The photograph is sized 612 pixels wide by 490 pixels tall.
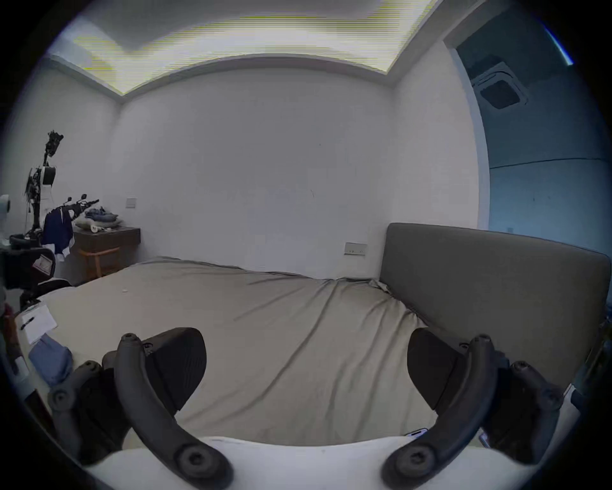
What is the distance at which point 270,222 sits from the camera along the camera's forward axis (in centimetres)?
135.0

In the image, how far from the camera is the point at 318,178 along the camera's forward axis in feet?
4.31

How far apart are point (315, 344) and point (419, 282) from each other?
68.5cm

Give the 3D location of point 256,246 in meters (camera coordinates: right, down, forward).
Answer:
(-0.380, 0.005, 1.371)

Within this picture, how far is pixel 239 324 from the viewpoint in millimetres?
657

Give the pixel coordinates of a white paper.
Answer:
[37, 322]

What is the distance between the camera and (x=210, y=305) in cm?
75.7

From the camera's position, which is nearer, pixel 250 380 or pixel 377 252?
pixel 250 380

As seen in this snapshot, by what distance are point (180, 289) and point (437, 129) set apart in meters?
1.85

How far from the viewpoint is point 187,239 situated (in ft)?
4.37

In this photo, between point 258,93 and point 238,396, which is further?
point 258,93

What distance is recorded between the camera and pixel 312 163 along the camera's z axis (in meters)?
1.29

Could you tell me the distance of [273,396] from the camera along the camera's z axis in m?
0.35

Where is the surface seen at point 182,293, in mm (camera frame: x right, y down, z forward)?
(-661, 254, 803)

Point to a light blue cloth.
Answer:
(49, 362)

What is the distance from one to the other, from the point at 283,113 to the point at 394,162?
1005mm

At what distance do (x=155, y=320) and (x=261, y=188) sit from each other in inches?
43.69

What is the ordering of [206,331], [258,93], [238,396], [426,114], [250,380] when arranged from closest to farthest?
[238,396] → [250,380] → [206,331] → [426,114] → [258,93]

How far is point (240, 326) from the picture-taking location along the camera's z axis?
64.6 centimetres
